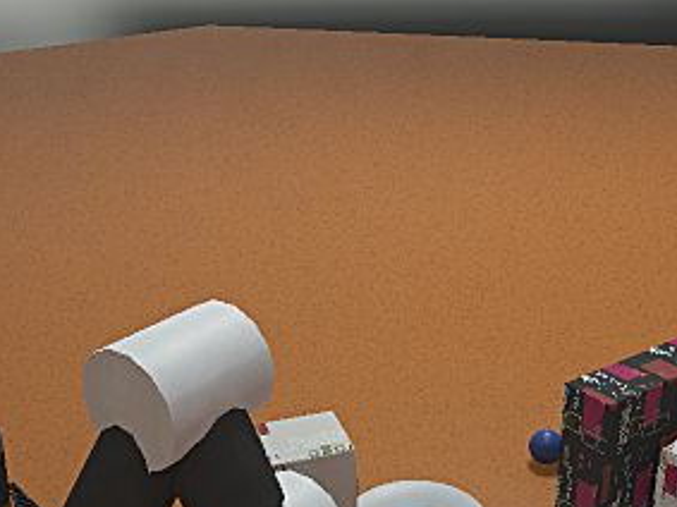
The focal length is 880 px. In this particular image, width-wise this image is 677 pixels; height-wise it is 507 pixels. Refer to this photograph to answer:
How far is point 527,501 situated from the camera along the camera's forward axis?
97.5cm

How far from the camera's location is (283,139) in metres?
2.86

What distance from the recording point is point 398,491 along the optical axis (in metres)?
0.98

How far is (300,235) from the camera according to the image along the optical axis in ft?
6.31
